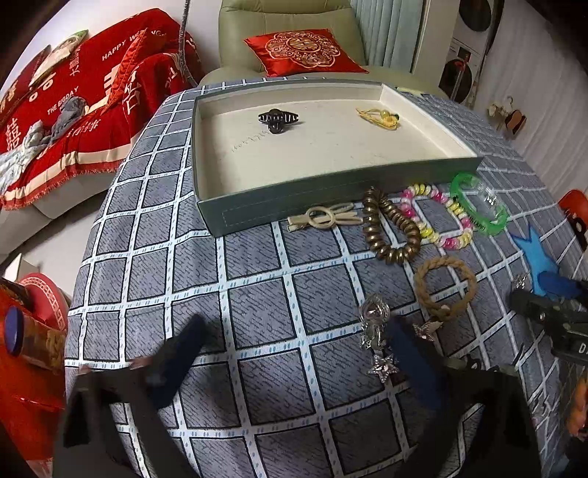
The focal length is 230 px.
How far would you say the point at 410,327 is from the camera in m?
0.10

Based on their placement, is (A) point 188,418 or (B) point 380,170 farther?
(B) point 380,170

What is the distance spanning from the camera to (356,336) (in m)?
0.12

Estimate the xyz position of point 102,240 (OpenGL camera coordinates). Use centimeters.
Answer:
(-16.5, 0.9, -14.0)

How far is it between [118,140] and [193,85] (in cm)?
35.3

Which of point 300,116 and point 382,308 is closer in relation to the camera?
point 382,308

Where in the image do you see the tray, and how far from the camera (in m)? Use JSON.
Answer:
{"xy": [206, 121], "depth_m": 0.233}

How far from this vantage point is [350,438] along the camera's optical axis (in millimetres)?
86

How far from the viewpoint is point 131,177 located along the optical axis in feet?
0.59

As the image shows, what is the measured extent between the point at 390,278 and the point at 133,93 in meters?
0.89

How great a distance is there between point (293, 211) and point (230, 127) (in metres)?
0.15

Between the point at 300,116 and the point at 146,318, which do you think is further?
the point at 300,116

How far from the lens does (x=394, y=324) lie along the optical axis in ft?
0.34

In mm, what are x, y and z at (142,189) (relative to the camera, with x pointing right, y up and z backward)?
(-145, 58, -173)

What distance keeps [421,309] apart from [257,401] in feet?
0.36

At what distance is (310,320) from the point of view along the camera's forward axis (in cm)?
12.1

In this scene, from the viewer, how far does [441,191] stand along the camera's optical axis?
18.5 centimetres

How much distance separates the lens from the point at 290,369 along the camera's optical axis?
0.11m
